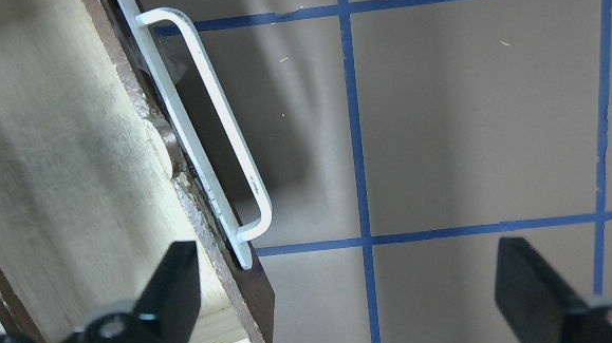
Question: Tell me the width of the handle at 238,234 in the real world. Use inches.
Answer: 1.4 inches

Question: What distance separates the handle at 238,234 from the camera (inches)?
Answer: 13.3 inches

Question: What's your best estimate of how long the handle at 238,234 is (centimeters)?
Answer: 16.3 centimeters

